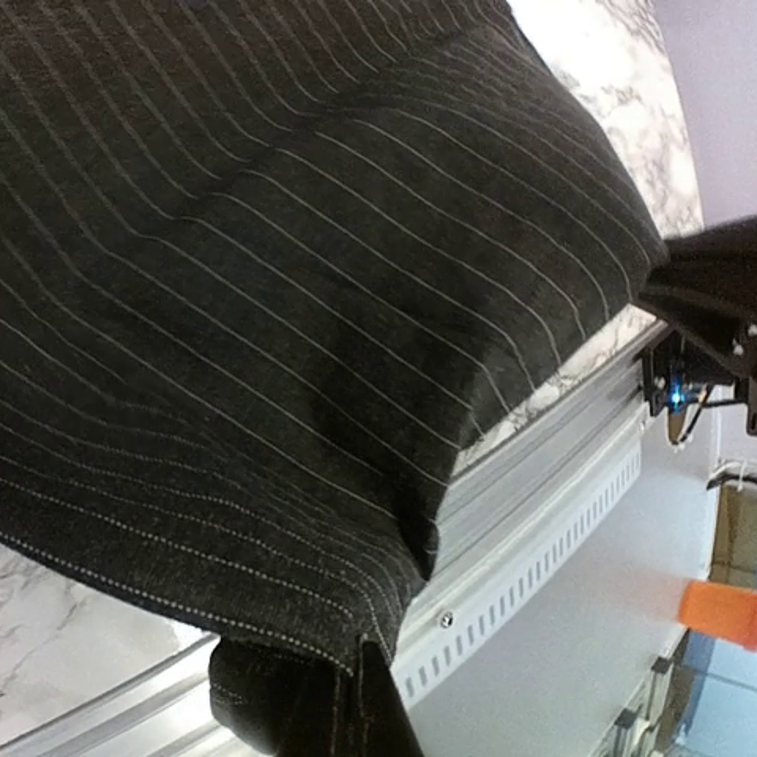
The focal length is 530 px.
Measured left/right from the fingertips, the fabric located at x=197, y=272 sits 0.05 meters left.
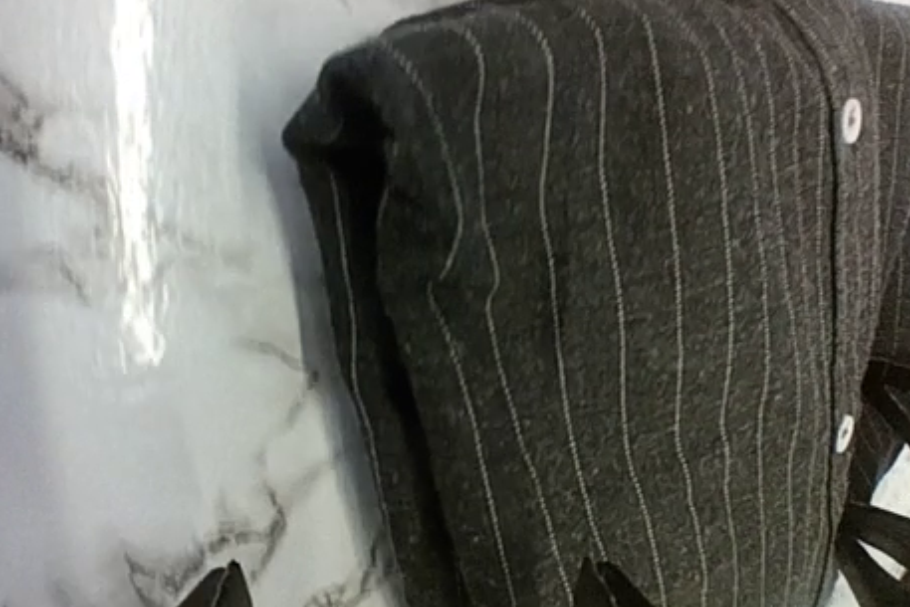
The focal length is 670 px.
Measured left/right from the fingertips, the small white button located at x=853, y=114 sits 0.11 meters right.
